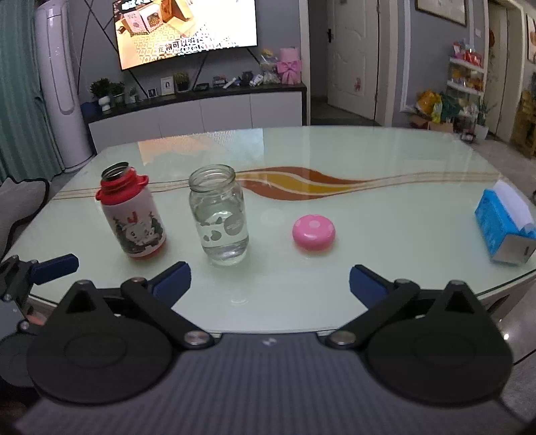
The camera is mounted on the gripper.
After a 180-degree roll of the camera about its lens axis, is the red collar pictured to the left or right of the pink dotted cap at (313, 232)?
right
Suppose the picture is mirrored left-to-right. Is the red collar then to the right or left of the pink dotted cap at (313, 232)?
right
